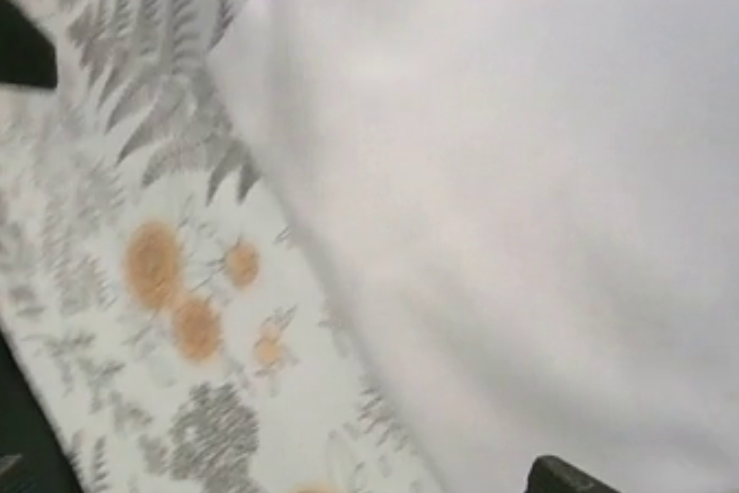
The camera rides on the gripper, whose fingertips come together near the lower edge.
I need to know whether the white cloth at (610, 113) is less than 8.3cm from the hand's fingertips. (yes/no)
no
